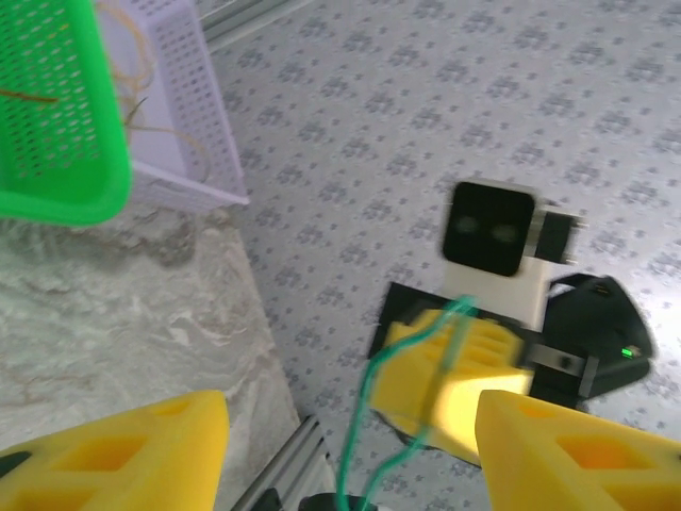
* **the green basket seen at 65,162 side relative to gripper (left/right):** left
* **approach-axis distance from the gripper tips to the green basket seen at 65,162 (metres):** 0.257
